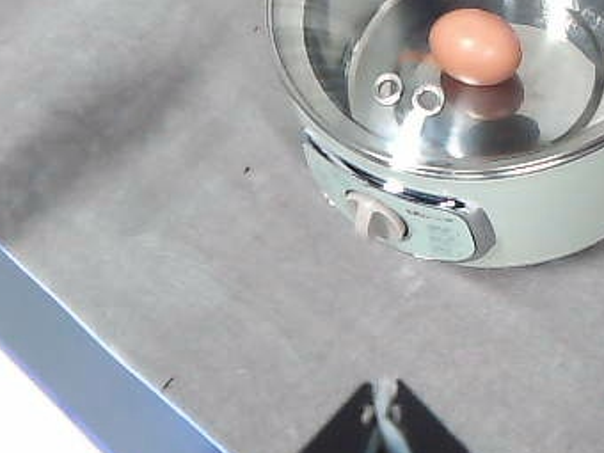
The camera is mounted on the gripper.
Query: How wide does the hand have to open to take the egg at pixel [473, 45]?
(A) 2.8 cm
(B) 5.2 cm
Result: (B)
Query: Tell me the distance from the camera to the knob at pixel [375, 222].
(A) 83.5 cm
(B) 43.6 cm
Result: (B)
